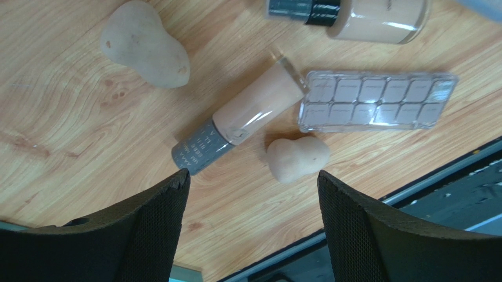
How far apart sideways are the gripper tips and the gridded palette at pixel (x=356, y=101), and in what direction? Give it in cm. Right: 8.3 cm.
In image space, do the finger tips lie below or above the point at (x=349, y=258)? Above.
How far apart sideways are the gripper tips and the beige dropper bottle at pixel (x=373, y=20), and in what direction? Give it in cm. Right: 7.0 cm.
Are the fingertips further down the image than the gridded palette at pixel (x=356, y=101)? Yes.
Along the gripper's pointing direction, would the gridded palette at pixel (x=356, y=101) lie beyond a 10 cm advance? No.
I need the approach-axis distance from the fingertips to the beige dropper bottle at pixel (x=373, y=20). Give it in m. About 0.069 m.
